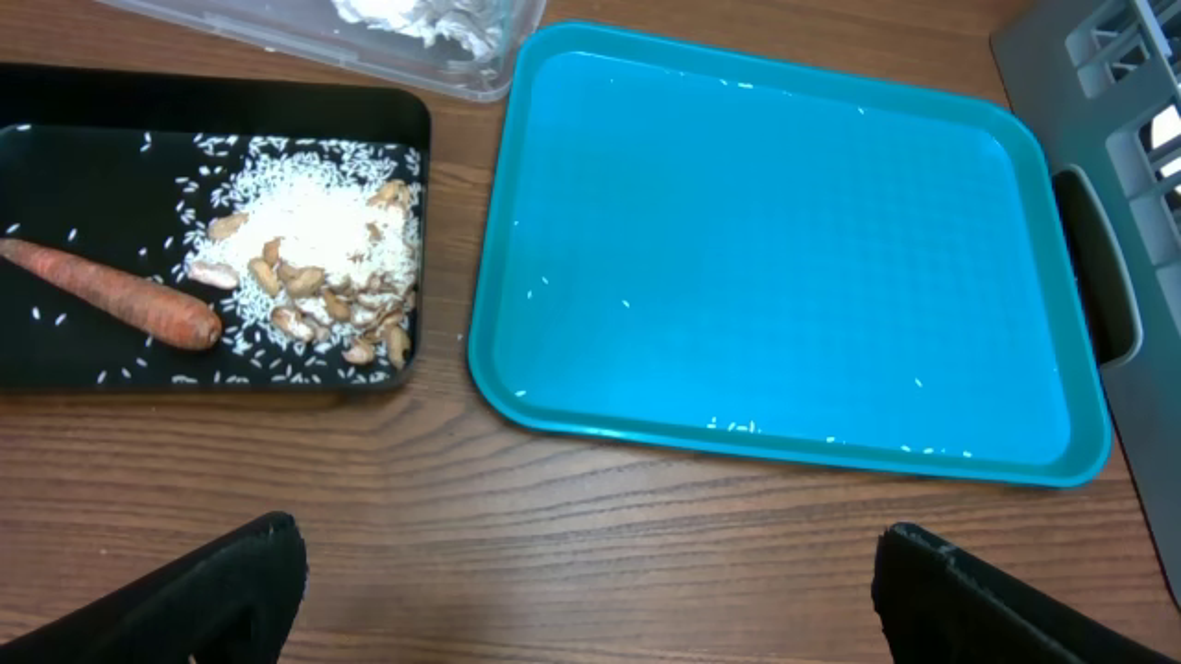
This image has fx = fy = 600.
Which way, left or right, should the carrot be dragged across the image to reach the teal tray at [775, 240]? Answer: Right
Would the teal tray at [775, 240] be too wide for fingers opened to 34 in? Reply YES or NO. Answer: NO
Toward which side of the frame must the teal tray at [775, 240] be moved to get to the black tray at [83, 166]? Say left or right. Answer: Left
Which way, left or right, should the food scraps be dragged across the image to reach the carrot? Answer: Left
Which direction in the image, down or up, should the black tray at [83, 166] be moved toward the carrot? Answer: Down
